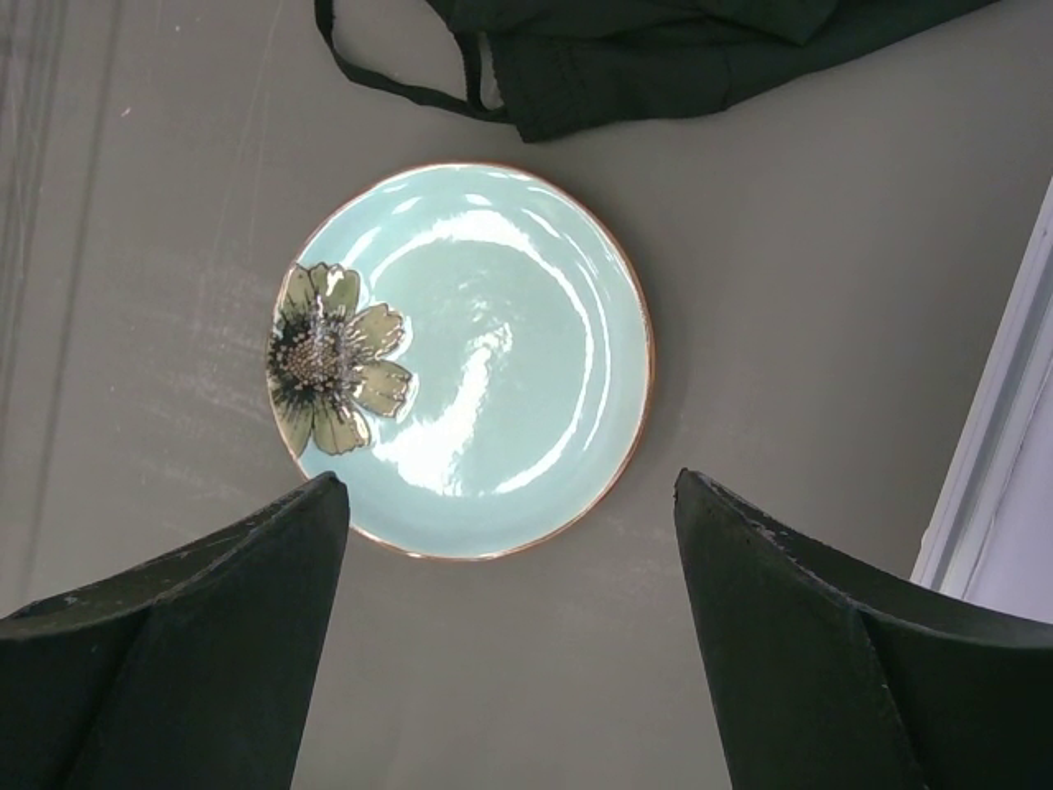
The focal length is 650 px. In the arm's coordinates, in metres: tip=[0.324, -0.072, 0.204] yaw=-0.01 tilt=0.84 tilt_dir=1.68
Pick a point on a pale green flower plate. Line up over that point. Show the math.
Pale green flower plate: at (463, 354)
Spot straight below the gripper: (562, 426)
Gap right in the image ~ -0.052 m
Gap up in the image ~ 0.036 m
Image right, in the arm's axes = (cos(yaw), sin(yaw)) = (cos(-0.01), sin(-0.01)) = (1.000, -0.010)
Image up, in the arm's axes = (-sin(yaw), cos(yaw)) = (0.010, 1.000)
Move = gap right * image right + gap up * image up = -0.052 * (1.000, -0.010) + 0.036 * (0.010, 1.000) = (-0.052, 0.037) m
New position = tip + move = (0.324, -0.072) + (-0.052, 0.037) = (0.272, -0.035) m
Length of the move = sqrt((-0.052)**2 + 0.037**2) = 0.064 m
Lined up before moving (within 0.02 m)? 0.064 >= 0.02, so no
